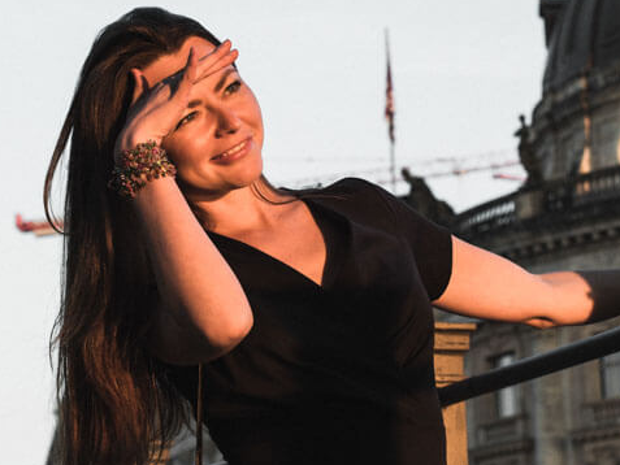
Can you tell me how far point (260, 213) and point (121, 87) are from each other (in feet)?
1.00

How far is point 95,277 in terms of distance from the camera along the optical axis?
3190 millimetres

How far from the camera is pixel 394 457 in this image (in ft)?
9.83

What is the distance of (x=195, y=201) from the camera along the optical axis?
3150 mm

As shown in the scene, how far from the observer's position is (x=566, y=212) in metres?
47.6

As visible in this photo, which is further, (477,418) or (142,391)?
(477,418)

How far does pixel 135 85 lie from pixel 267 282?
40cm

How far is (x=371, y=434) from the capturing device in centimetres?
300

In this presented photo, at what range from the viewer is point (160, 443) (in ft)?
11.2

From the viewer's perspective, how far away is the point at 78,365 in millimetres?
3233

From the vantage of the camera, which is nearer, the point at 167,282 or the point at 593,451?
the point at 167,282

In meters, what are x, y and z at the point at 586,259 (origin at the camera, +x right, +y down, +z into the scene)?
(6.52, 0.63, 47.78)

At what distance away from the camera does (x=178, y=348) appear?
9.91 ft

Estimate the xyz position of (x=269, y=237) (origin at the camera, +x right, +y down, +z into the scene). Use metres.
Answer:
(-0.06, 0.01, 3.13)

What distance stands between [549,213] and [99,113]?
4521 centimetres

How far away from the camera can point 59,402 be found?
3.30 meters

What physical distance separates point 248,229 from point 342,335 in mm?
239

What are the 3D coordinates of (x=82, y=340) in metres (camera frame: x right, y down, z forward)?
(-0.36, 0.17, 3.21)

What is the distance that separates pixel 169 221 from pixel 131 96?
41 centimetres

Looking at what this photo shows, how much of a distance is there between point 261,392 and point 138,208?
1.14ft

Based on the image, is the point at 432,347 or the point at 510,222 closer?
the point at 432,347
